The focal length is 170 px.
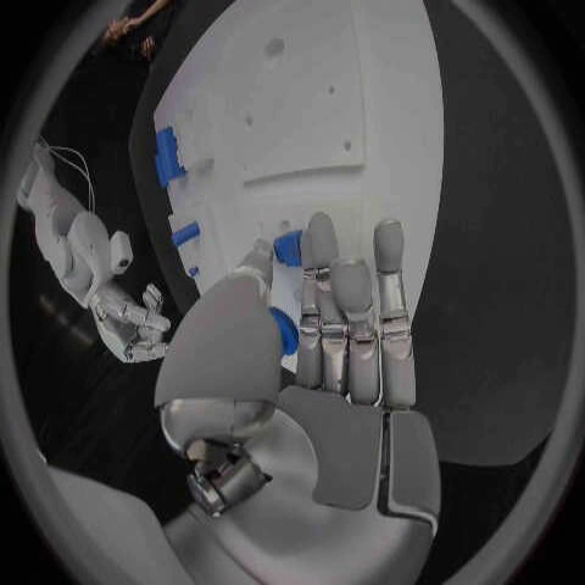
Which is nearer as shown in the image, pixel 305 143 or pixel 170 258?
pixel 305 143

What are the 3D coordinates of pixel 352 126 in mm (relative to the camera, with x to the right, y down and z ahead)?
(40, -94, 92)

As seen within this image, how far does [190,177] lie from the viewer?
20.1cm

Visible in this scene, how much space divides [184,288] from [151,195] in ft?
0.771

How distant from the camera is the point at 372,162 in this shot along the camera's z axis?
0.333 feet

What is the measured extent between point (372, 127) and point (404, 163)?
0.030m

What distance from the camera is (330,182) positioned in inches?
4.81

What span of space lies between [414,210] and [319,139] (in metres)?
0.082

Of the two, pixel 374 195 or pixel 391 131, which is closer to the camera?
pixel 391 131

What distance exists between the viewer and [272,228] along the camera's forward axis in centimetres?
17.0

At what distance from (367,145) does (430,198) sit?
55 millimetres

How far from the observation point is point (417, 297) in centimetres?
13.0

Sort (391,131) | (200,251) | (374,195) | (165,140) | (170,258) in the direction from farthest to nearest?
1. (170,258)
2. (200,251)
3. (165,140)
4. (374,195)
5. (391,131)

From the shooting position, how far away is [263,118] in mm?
116

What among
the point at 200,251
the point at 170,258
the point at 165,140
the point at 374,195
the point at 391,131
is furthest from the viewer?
the point at 170,258

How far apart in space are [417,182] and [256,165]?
0.139 meters

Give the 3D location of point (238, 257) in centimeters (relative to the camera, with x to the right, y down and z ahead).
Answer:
(-7.8, -4.0, 22.3)

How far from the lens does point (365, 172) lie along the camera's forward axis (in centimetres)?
10.7

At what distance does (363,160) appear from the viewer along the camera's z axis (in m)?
0.102

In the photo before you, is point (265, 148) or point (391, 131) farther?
point (265, 148)

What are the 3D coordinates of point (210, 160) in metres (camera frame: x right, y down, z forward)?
(-0.105, -0.132, 0.168)

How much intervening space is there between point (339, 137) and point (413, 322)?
148 millimetres

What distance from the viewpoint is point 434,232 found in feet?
0.325
